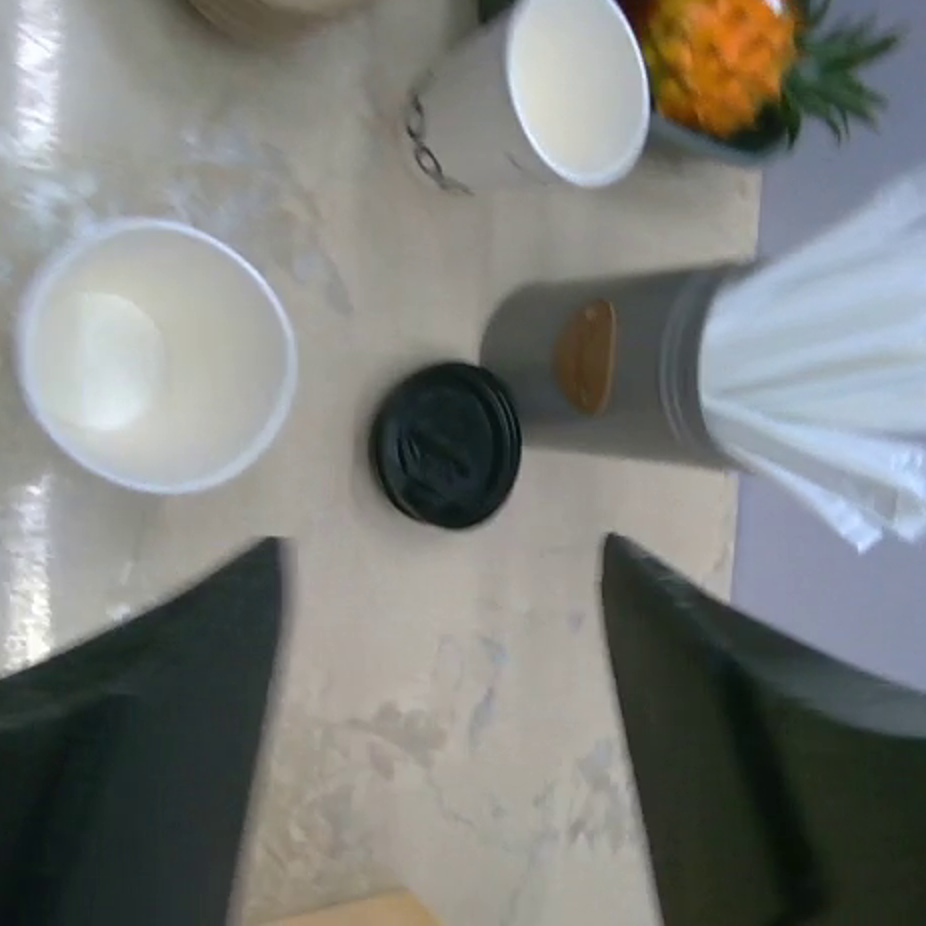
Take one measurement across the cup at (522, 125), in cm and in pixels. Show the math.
True span ≈ 11.5 cm
Edge pixels: (449, 190), (631, 31)
Span in pixels = √((631 − 449)² + (190 − 31)²) = 242 px
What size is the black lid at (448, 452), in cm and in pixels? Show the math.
True span ≈ 9.1 cm
Edge pixels: (421, 370), (473, 525)
Span in pixels = √((473 − 421)² + (525 − 370)²) = 163 px
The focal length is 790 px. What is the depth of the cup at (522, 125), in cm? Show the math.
Depth = focal length × true span ÷ span in pixels = 790 × 11.5 ÷ 242 = 37.5 cm
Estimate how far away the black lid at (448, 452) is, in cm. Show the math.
Depth = focal length × true span ÷ span in pixels = 790 × 9.1 ÷ 163 = 44.1 cm
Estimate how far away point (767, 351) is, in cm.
39.2
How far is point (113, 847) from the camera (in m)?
0.074
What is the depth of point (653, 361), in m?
0.365
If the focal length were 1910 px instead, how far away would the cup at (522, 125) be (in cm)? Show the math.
Depth = focal length × true span ÷ span in pixels = 1910 × 11.5 ÷ 242 = 90.8 cm
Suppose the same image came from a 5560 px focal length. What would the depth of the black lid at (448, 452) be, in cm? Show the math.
Depth = focal length × true span ÷ span in pixels = 5560 × 9.1 ÷ 163 = 310.4 cm
